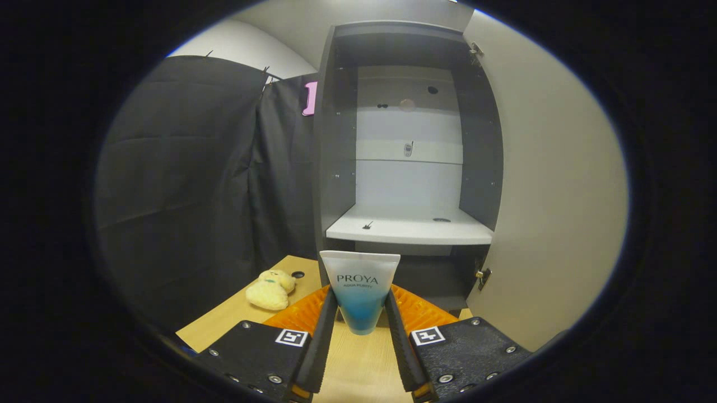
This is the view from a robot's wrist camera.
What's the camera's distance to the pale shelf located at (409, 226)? 348 mm
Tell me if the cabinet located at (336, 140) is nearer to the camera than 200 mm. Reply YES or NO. NO
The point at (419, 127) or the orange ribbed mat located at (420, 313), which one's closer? the orange ribbed mat located at (420, 313)
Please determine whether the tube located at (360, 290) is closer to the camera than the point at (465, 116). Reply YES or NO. YES
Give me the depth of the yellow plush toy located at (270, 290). 423 mm
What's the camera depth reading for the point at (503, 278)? 214 mm
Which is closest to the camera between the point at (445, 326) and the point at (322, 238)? the point at (445, 326)
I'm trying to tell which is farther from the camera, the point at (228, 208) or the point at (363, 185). the point at (228, 208)
